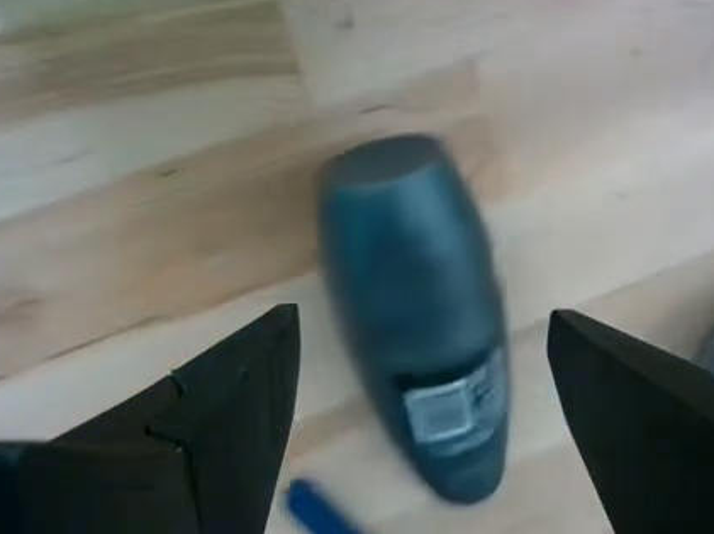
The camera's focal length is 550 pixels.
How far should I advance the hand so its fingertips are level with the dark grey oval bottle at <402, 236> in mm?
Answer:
About 22 mm.
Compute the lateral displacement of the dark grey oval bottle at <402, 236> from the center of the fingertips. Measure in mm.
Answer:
It's 4 mm to the left.
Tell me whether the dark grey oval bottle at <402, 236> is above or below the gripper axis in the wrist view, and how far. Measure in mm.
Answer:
A correction of 12 mm up.
